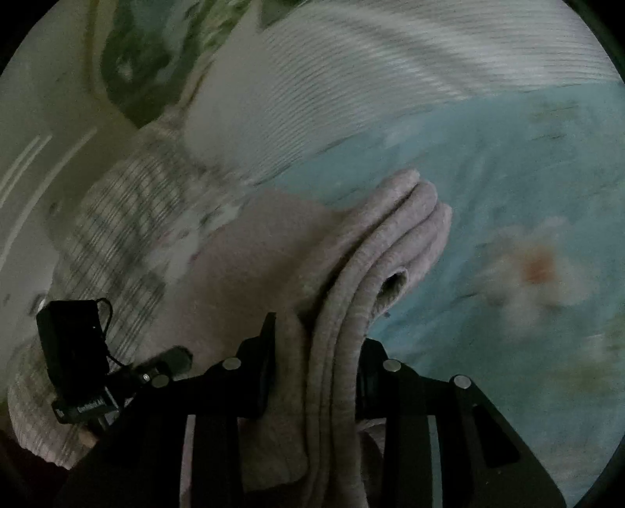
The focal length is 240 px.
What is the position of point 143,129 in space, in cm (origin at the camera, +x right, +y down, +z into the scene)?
(-67.1, -52.0, 68.5)

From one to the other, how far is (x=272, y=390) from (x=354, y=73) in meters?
0.442

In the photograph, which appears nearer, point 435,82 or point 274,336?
point 274,336

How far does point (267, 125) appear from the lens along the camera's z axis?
0.489 meters

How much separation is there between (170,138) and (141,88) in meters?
0.492

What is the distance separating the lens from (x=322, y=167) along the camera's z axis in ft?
1.520

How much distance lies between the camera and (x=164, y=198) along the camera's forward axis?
656 millimetres

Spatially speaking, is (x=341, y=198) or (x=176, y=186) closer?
(x=341, y=198)

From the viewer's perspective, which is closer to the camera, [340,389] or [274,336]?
[340,389]

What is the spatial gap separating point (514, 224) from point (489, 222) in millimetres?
28

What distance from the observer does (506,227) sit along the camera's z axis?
0.164 metres

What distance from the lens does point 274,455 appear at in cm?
6.5

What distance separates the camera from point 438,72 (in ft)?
0.807

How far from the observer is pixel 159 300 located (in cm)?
63.9

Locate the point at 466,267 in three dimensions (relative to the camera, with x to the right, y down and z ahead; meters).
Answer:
(0.143, 0.008, 0.186)

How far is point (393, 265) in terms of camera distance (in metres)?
0.101

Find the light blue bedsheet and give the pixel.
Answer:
(508, 156)
